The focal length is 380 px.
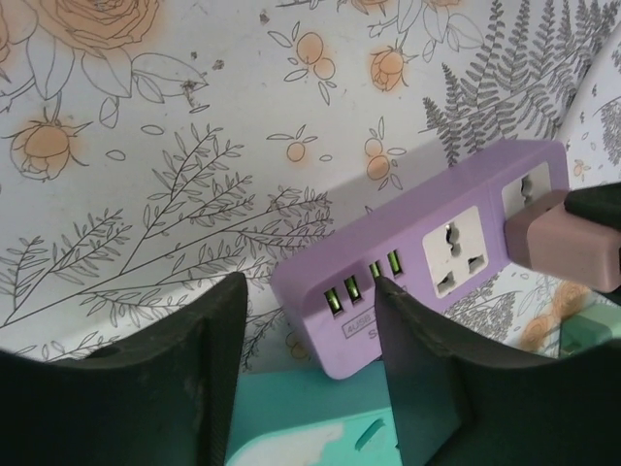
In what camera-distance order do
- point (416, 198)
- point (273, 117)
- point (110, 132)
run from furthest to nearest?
point (416, 198), point (273, 117), point (110, 132)

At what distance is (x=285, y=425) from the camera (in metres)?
0.134

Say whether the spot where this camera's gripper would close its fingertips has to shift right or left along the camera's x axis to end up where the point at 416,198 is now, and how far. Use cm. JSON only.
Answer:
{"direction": "right", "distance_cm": 5.1}

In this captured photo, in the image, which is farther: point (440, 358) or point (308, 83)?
point (308, 83)

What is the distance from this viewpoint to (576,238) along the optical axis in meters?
0.151

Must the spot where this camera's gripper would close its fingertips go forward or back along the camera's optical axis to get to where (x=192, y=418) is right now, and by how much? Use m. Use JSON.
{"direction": "back", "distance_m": 0.066}

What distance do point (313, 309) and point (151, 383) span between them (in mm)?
89

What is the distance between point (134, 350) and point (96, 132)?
0.090 meters

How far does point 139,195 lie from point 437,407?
121 mm

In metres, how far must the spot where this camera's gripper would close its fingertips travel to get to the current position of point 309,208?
0.037

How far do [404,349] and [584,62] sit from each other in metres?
0.233

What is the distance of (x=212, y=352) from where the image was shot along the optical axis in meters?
0.099

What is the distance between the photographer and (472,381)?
5.7cm

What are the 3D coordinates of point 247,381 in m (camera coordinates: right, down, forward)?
(-0.025, 0.063, 0.162)

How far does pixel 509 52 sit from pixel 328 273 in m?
0.158

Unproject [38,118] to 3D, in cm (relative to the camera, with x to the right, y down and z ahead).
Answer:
(-8.8, -3.8, 12.3)

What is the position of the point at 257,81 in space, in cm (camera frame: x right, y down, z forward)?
(-1.9, -6.0, 15.0)

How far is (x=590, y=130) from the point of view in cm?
24.2

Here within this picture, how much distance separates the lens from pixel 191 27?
13.6cm

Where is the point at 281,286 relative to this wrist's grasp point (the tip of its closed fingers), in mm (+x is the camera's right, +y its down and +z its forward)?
(-12, 4, 11)

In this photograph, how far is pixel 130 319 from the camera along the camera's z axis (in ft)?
0.490

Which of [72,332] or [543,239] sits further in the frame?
[543,239]

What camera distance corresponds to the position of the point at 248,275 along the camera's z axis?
0.166 m

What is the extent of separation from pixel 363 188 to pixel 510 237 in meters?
0.074

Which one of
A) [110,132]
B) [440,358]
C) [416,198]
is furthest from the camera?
[416,198]

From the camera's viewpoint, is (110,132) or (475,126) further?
(475,126)

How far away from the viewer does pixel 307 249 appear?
17.3cm
